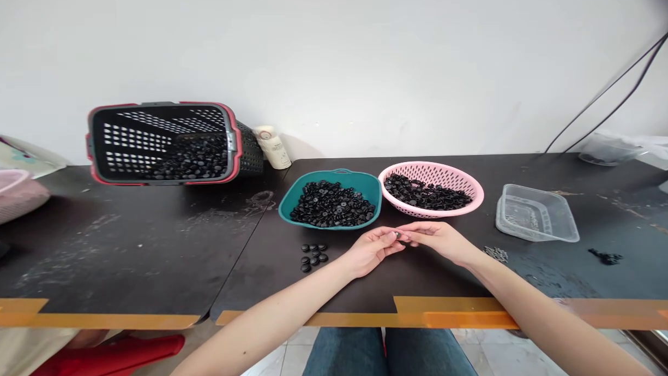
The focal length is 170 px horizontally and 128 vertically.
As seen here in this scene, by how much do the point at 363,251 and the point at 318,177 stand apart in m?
0.281

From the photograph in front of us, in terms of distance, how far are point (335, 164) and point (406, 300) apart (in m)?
0.559

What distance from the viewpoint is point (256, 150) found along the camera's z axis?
0.575 metres

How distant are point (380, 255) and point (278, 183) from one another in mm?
419

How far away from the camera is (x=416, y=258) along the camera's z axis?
0.371m

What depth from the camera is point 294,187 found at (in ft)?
1.399

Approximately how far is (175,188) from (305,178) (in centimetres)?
45.8

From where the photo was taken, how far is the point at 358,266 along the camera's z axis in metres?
0.282

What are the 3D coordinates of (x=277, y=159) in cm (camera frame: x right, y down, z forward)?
(-18.4, -12.6, 60.2)

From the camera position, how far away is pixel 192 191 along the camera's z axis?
1.955 ft

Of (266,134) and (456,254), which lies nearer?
(456,254)

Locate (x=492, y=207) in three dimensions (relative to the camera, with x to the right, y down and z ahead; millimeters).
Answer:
(406, 66, 399)

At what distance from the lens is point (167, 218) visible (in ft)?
1.662

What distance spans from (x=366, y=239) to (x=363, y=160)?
0.450 metres

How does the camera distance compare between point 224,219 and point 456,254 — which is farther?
point 224,219

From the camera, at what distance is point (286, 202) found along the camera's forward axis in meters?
0.395

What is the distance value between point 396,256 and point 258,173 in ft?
1.791

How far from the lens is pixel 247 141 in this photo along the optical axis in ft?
1.718

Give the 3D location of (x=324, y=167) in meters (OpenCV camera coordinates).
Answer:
(-0.037, -0.108, 0.686)

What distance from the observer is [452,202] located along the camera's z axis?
1.234ft
